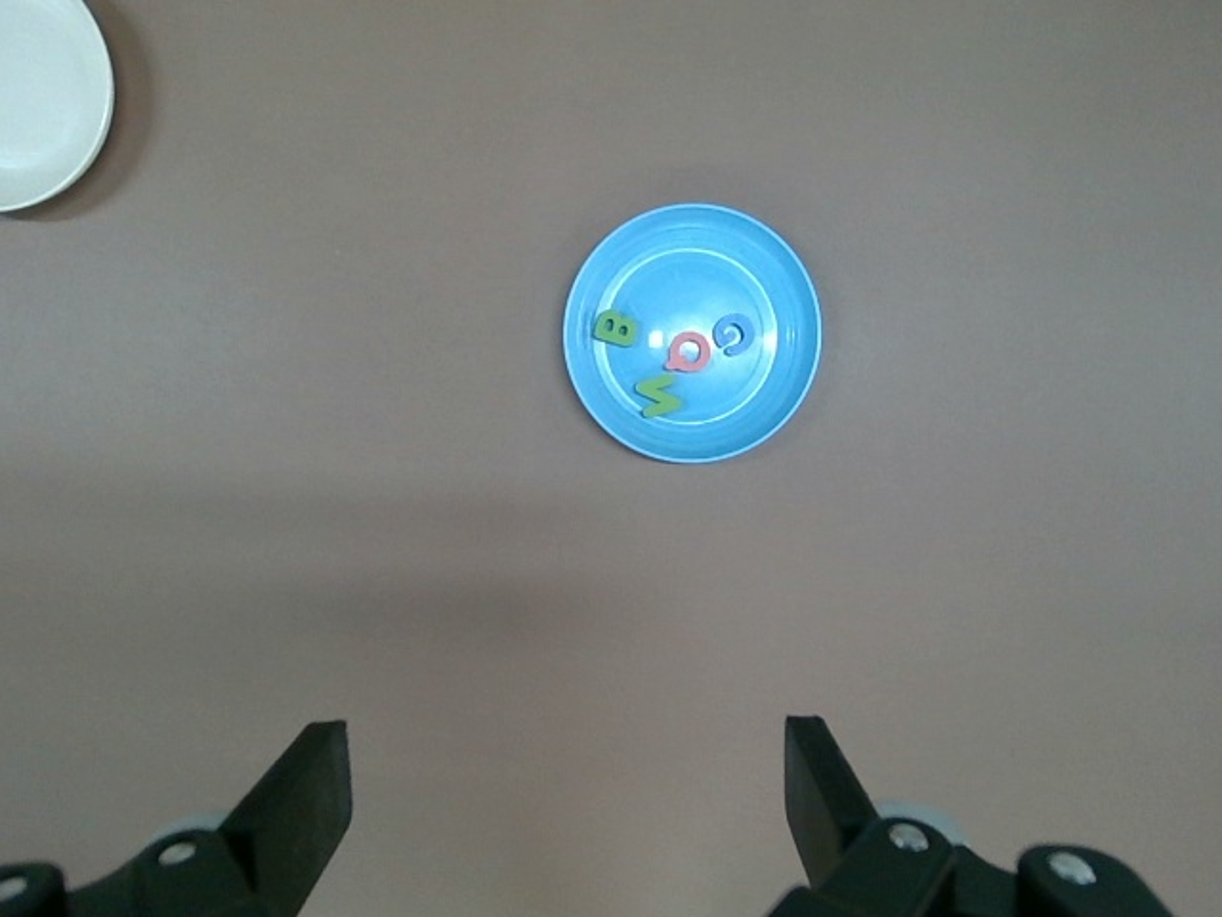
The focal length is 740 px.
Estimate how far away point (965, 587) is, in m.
0.603
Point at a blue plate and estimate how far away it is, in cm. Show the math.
Location: (694, 333)
Edges: (564, 333), (820, 333)
Span in pixels = 820 − 564 = 256 px
Real span ≈ 19.7 cm
Depth = focal length × real span / span in pixels = 740 × 19.7 / 256 = 56.9 cm
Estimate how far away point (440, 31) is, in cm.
57.8
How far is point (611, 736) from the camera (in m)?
0.619
